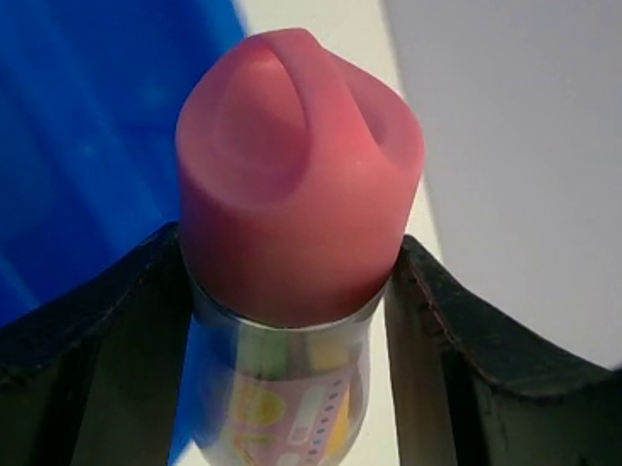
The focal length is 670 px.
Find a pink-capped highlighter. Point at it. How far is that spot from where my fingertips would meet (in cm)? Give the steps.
Where the fingertips would meet: at (288, 245), depth ~ 14.9 cm
Pink-capped highlighter: at (299, 151), depth ~ 9.7 cm
Ahead = object depth - fingertip depth = 9.7 - 14.9 = -5.2 cm
Right of the fingertips ~ 0.4 cm
Down from the fingertips ~ -1.9 cm
Total distance = sqrt(ahead**2 + right**2 + down**2) = sqrt((-5.2)**2 + 0.4**2 + (-1.9)**2) = 5.6 cm
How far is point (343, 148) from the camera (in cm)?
9.5
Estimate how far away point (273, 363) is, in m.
0.122
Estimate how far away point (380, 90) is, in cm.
11.0
